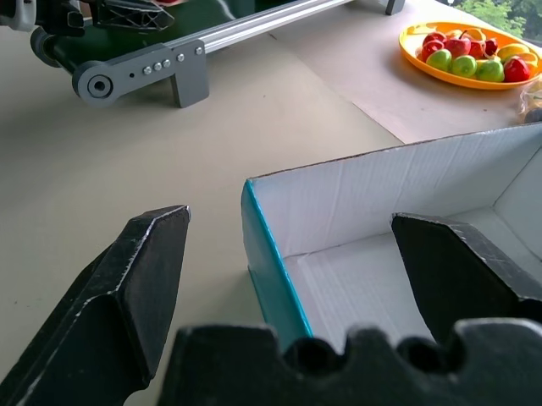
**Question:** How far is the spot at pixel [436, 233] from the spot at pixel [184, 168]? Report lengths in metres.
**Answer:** About 0.251 m apart.

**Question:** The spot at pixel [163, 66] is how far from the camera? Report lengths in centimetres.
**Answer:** 32.6 cm, roughly.

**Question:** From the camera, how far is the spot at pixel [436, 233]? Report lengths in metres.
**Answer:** Estimated at 0.078 m.

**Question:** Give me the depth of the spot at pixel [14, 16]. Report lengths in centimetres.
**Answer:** About 23.5 cm.

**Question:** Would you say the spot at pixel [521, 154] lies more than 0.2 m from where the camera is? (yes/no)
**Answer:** yes

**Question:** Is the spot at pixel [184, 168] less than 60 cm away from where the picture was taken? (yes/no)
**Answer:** yes

